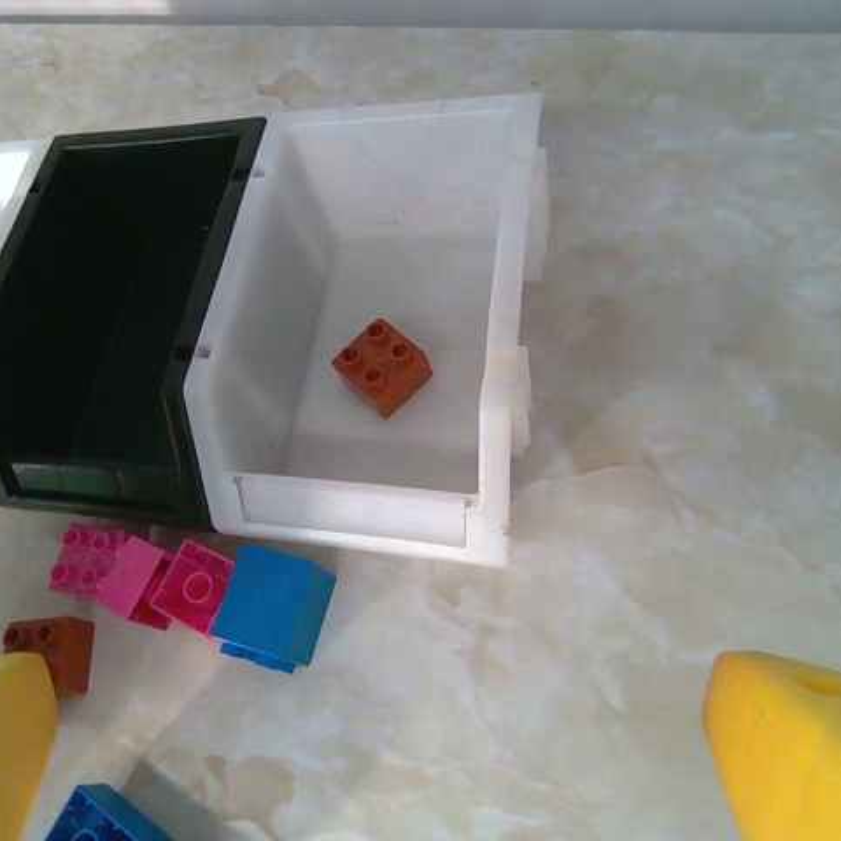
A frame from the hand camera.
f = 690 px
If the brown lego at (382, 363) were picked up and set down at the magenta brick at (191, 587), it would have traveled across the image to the left.
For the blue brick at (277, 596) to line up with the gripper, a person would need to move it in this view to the right.
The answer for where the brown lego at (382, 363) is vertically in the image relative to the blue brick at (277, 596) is up.
